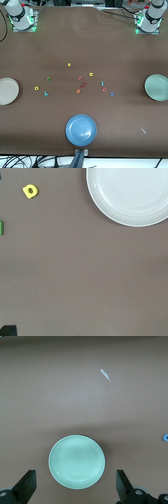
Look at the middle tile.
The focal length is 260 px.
How far back from the lens is the beige plate near [139, 172], in m?
About 0.490 metres.

Camera distance of the spot at pixel [164, 254], in m?
About 0.544 metres.

Guess how far the spot at pixel [86, 229] is from the lens. (in m)
About 0.549 metres.

What distance separates the spot at pixel [74, 237] from the camera, in m?
About 0.559 metres.

How far away from the viewer does the spot at pixel [157, 231] sit, in m?
About 0.529 metres.

Is distance camera to the spot at pixel [20, 191] smaller than 0.25 metres? Reply YES or NO.
NO.

Say how far the spot at pixel [164, 254] is from the beige plate near [139, 172]. (in m)
About 0.180 metres.

